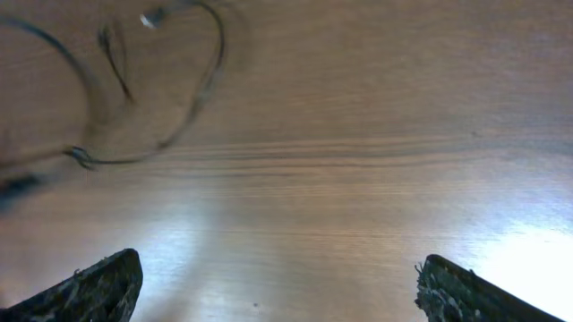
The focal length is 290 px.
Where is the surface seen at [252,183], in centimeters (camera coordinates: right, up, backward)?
(-3.6, -2.6, -32.5)

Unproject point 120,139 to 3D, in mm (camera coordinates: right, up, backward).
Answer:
(-212, 27, -375)

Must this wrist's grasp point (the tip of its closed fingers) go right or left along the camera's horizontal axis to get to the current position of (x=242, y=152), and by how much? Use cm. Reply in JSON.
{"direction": "left", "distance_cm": 4.6}

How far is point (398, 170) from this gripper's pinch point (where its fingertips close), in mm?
208

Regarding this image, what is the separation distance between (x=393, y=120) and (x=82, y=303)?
0.255 m

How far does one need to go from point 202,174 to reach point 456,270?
30.2 cm

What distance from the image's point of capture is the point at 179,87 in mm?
330

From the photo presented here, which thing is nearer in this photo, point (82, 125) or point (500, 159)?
point (500, 159)

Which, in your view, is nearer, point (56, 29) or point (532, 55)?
point (532, 55)

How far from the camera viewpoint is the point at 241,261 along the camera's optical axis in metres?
0.353

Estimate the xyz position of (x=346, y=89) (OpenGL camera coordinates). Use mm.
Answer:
(58, 66, -272)

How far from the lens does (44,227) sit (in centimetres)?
46.8

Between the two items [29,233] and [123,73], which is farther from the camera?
[29,233]

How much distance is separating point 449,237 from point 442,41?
0.572 ft

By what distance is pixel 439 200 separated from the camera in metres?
0.265

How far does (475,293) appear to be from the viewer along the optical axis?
70 millimetres

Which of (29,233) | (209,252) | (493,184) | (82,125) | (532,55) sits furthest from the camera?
(29,233)

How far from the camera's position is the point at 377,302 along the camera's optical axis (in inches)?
12.06

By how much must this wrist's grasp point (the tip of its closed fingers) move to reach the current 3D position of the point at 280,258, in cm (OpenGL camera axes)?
(-0.3, -7.9, -23.9)

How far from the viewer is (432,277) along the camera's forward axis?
0.088 meters

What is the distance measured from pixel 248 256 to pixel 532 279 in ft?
0.912

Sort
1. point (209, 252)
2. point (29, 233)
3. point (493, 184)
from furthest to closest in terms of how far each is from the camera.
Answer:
point (29, 233)
point (209, 252)
point (493, 184)

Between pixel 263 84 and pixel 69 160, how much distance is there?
322mm

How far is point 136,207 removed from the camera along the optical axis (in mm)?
391

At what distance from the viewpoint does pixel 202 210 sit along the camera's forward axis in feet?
1.167

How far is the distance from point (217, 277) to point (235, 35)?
29.1 centimetres

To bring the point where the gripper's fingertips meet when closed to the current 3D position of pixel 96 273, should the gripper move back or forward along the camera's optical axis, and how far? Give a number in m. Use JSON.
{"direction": "back", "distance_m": 0.022}
